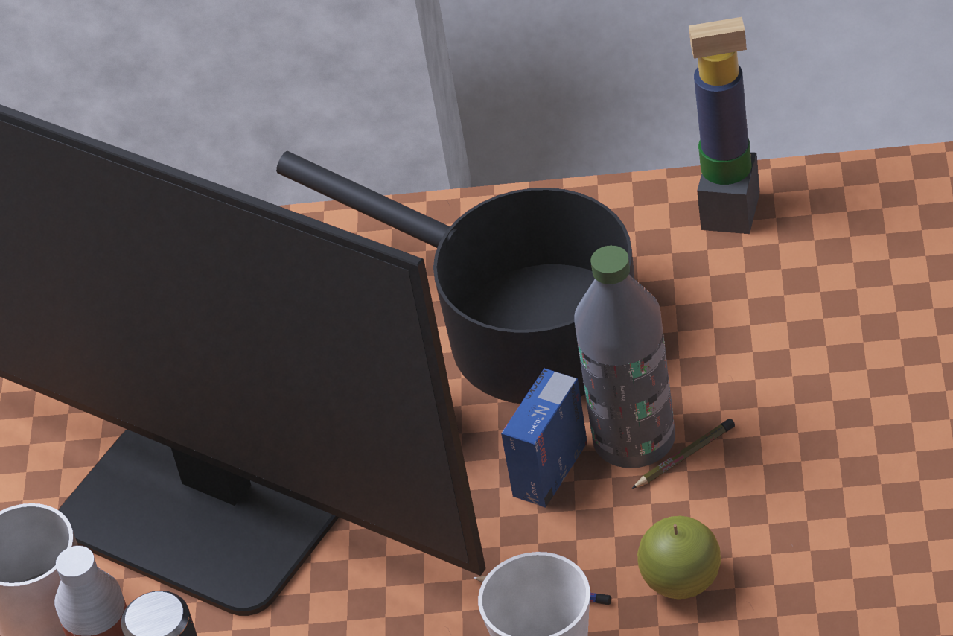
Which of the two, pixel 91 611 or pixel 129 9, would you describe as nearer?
pixel 91 611

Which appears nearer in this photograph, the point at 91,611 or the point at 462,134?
the point at 91,611

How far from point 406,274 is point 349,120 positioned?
5.202ft

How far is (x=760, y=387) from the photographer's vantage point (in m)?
2.609

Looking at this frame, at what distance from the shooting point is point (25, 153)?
7.688ft

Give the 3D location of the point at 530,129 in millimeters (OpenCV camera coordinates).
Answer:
(74, -258, 4201)

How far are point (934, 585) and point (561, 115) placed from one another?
1850mm

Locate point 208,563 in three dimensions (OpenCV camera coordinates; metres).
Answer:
(-0.222, 0.203, 2.542)

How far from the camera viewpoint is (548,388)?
2528 millimetres

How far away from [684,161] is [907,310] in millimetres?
1490

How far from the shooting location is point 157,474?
2.615 metres

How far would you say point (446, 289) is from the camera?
104.80 inches

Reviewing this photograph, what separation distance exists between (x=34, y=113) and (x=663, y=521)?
150.5 cm

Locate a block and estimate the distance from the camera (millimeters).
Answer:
[730,202], 2708 millimeters

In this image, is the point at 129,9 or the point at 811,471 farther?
the point at 129,9

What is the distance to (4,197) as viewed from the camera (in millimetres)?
2408

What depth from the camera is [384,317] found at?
7.310 ft

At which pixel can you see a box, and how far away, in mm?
(544,437), 2504 mm

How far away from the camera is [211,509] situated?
8.471 feet
